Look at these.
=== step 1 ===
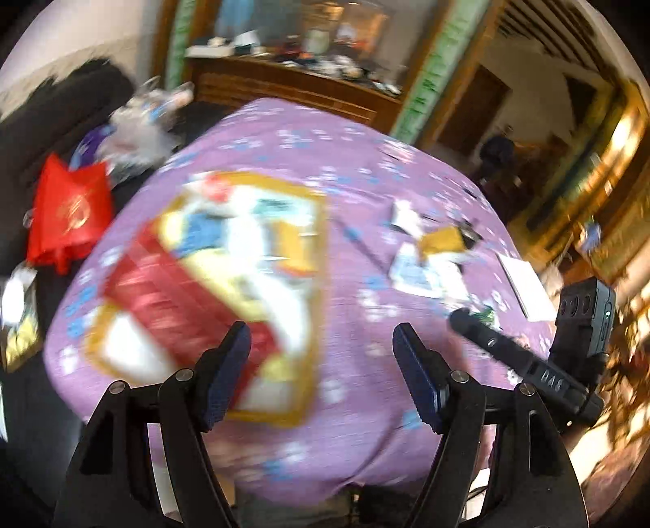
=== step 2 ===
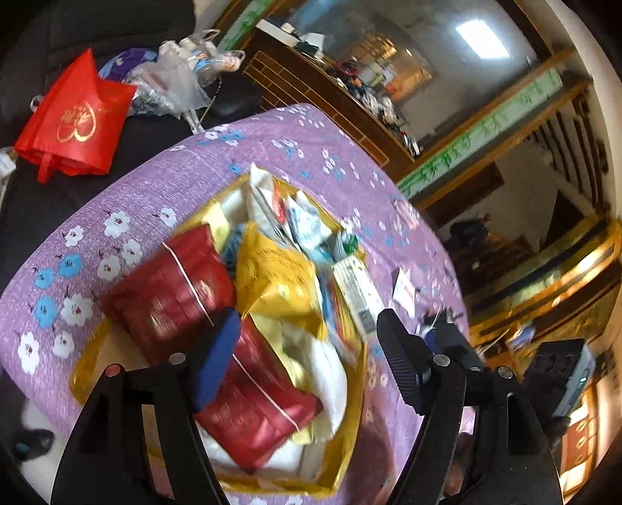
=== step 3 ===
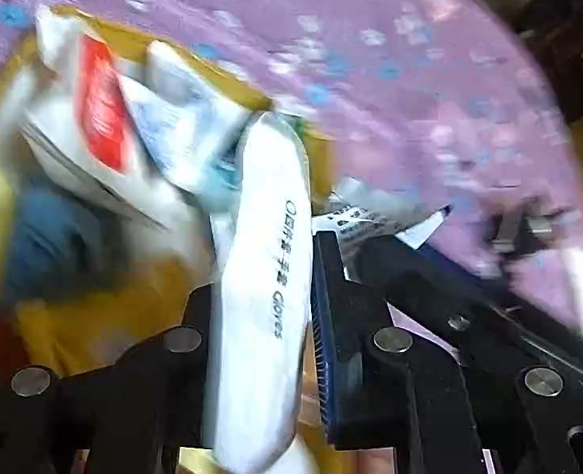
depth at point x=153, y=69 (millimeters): 239
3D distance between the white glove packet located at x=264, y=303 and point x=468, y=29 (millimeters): 757
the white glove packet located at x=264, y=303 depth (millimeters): 97
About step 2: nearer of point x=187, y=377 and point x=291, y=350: point x=187, y=377
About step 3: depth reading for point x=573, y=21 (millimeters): 2769
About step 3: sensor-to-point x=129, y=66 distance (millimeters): 247
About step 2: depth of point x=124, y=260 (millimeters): 143
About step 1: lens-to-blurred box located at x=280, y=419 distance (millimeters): 145
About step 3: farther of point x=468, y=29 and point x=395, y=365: point x=468, y=29
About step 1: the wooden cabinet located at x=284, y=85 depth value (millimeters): 1010
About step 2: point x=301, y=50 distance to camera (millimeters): 909
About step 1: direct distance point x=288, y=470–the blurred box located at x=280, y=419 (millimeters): 67
